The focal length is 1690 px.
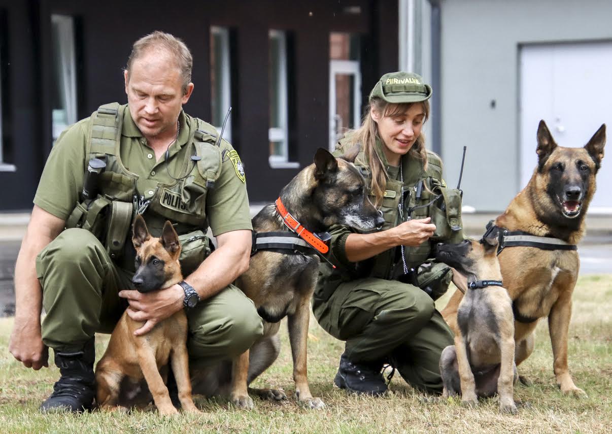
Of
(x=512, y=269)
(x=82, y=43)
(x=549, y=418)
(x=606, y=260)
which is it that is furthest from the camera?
(x=82, y=43)

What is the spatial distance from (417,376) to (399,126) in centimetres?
138

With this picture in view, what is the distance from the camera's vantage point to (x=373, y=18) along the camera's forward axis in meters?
34.7

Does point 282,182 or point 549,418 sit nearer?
point 549,418

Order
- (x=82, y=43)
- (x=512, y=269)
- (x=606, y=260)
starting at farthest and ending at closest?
1. (x=82, y=43)
2. (x=606, y=260)
3. (x=512, y=269)

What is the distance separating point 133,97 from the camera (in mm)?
7781

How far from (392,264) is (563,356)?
3.44 feet

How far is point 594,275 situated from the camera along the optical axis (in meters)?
17.0

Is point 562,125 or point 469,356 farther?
point 562,125

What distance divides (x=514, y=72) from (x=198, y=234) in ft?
71.6

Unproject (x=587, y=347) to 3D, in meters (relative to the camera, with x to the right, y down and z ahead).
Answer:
(1.84, 0.85, 11.02)

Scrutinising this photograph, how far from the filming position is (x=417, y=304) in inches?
340

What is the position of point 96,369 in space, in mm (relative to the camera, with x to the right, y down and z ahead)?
(-969, 703, 7801)

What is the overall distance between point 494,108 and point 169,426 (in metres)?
23.1

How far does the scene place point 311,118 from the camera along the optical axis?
3334 cm

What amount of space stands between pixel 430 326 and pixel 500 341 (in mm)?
1341

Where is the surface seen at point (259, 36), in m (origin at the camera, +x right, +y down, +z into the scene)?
(-0.88, -3.39, 31.67)

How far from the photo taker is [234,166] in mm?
8195

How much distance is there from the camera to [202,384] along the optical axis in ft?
27.9

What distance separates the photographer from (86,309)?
7531 mm

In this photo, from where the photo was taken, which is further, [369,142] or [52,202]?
[369,142]

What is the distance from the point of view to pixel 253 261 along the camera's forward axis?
8461 mm

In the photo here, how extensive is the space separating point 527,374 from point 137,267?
3.26 meters
